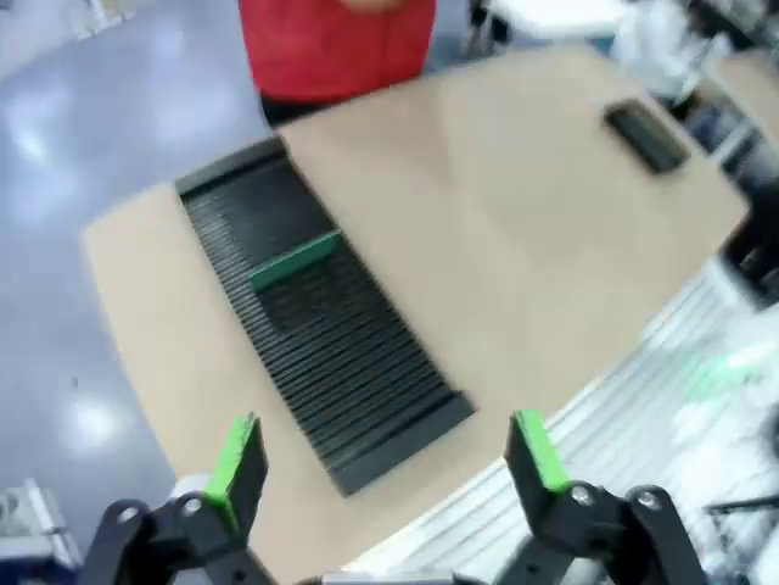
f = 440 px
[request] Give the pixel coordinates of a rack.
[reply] (x=353, y=378)
